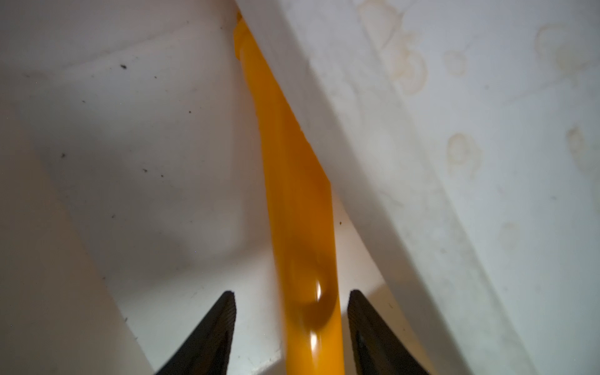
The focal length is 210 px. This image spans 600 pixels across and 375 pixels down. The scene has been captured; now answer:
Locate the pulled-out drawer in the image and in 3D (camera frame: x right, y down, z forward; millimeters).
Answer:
(146,146), at (-77, -18, 110)

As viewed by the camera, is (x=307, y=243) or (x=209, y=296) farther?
(x=209, y=296)

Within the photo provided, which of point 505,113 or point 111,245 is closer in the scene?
point 505,113

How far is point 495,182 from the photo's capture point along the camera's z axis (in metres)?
0.071

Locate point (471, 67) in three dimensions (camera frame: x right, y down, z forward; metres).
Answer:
(0.058, -0.035, 0.068)

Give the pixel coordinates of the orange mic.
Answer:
(293, 169)

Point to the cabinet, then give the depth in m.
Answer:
[454,130], 0.067 m

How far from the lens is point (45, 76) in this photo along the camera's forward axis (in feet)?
0.318

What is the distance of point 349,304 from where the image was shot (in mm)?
97

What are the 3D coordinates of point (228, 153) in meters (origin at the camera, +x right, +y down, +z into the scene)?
(-0.037, -0.016, 0.120)

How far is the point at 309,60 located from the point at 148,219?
0.368ft

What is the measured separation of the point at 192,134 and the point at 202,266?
6.9cm

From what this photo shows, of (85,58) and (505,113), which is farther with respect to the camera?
(85,58)

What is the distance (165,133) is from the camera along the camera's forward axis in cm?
11.2

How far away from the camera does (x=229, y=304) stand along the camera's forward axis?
87mm

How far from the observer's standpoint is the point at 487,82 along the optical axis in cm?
7.0

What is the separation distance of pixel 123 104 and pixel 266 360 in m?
0.156

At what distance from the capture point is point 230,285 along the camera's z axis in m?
0.121

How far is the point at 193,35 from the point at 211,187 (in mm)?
78

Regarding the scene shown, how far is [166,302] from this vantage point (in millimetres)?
114
